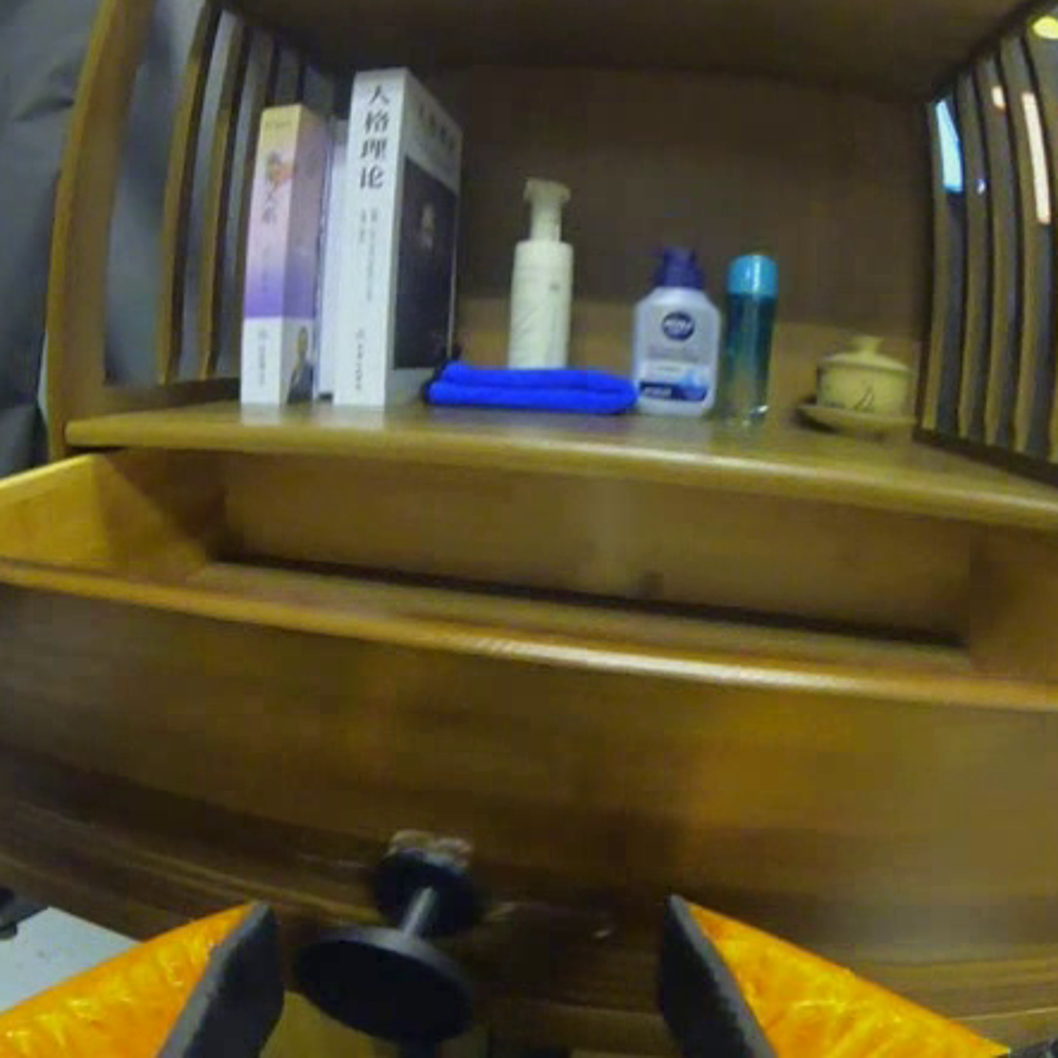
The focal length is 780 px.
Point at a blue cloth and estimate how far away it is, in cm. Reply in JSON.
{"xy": [529, 390], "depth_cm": 46.1}
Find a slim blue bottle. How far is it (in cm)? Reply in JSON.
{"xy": [751, 335], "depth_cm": 47.7}
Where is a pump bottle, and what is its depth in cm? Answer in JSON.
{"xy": [540, 275], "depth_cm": 48.9}
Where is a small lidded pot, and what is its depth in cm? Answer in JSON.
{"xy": [863, 383], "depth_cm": 47.1}
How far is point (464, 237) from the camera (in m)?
0.579
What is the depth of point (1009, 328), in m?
0.419
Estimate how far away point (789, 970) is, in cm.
10.9
